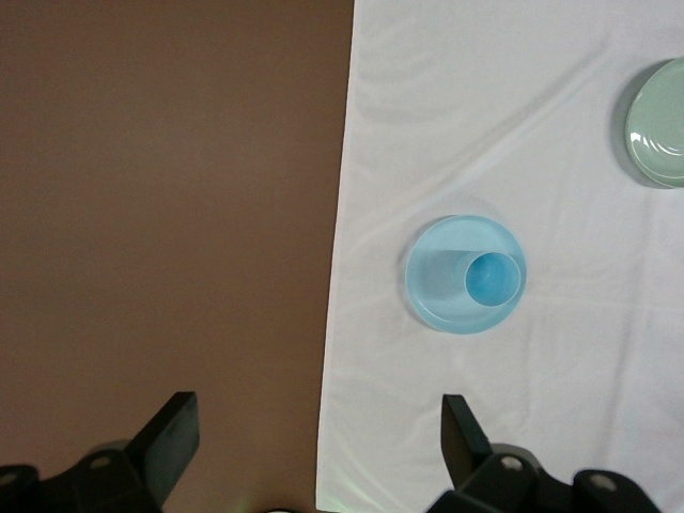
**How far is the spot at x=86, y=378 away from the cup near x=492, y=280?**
~657 mm.

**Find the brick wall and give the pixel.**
This photo doesn't show any brick wall.

